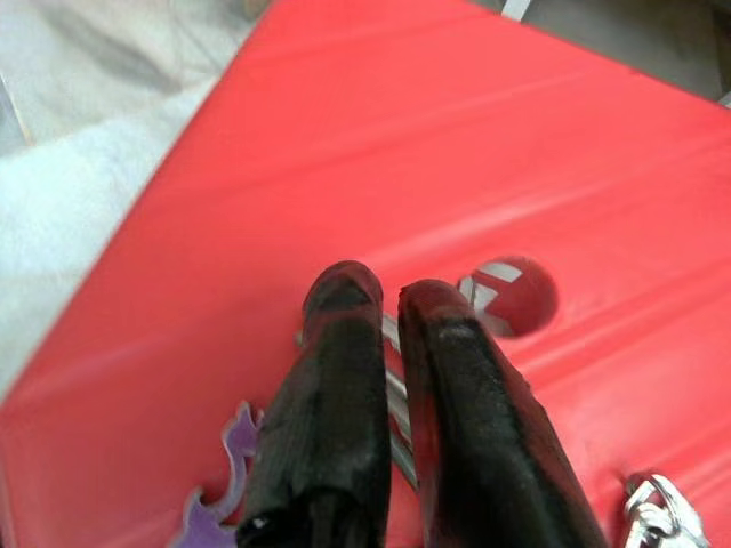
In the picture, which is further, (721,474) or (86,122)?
(86,122)

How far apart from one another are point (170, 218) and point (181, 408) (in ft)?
0.19

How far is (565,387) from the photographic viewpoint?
0.445 ft

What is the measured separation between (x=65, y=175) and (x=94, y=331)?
613 millimetres

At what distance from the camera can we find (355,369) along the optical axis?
0.06 m

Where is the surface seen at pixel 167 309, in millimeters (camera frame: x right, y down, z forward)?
(-55, 11, 131)

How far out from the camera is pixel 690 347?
0.15 m

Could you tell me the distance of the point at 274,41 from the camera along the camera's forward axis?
174 millimetres

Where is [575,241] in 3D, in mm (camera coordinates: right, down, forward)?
(72, -10, 156)

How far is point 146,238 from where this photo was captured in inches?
5.46

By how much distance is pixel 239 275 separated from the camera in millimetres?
137

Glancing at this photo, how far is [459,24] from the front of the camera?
187 mm

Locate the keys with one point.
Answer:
(393, 416)

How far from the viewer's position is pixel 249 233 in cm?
14.3

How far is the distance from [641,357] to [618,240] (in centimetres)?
4.1

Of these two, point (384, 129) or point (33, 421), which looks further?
point (384, 129)

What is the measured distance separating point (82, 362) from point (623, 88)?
0.21 m
